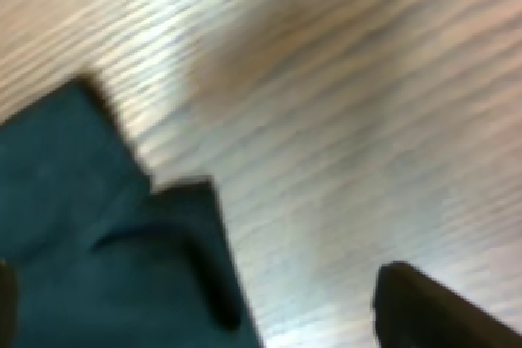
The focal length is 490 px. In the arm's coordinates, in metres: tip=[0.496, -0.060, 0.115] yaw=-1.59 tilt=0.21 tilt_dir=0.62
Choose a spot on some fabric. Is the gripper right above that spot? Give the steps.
Fabric: at (38, 199)
Spot straight below the gripper: (232, 112)
Offset right in the picture ≈ -0.092 m
Offset up in the picture ≈ -0.048 m
Picture right, in the arm's axes = (cos(yaw), sin(yaw)) = (cos(-1.59), sin(-1.59)) = (-0.019, -1.000)
Picture up, in the arm's axes = (-sin(yaw), cos(yaw)) = (1.000, -0.019)
Move = offset right × picture right + offset up × picture up = -0.092 × (-0.019, -1.000) + (-0.048) × (1.000, -0.019) = (-0.046, 0.093) m
Goal = tip + move = (0.496, -0.060) + (-0.046, 0.093) = (0.450, 0.033) m
Length of the move = √((-0.046)² + 0.093²) = 0.104 m
Lined up (within 0.02 m)? 0.104 ≥ 0.02, so no
